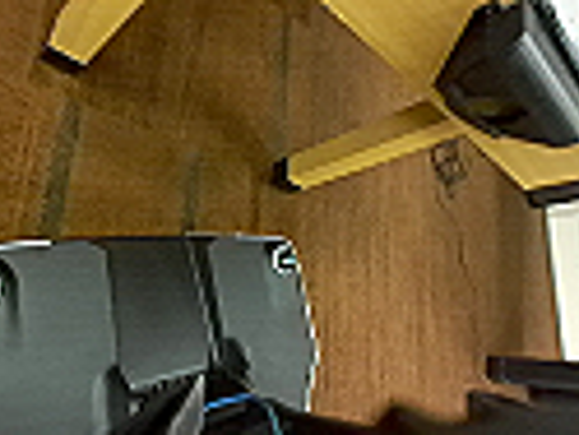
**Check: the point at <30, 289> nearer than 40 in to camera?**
Yes

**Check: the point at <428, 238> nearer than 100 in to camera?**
Yes

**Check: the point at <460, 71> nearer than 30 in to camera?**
Yes

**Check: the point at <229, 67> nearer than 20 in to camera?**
No

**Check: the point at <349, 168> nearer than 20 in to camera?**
No

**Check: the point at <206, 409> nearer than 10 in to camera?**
No

